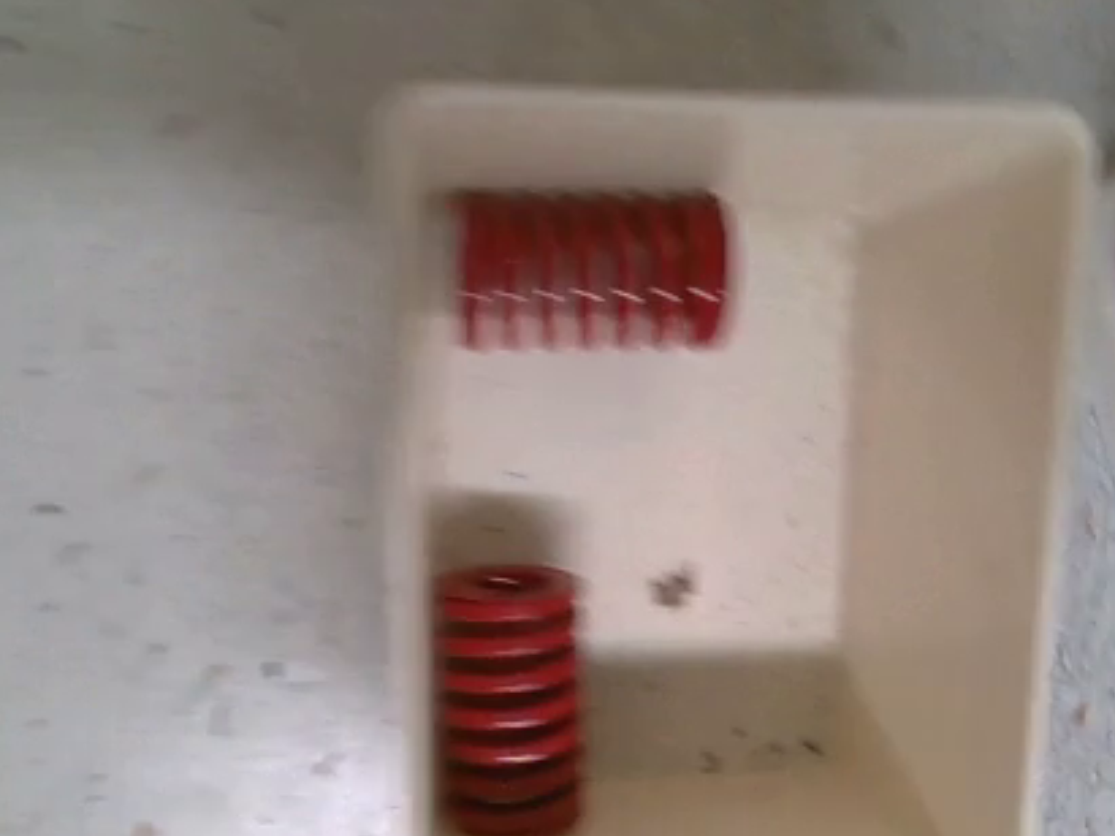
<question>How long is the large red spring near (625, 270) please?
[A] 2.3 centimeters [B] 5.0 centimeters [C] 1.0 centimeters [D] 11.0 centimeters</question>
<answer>B</answer>
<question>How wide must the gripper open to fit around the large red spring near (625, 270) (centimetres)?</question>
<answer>2.7 centimeters.</answer>
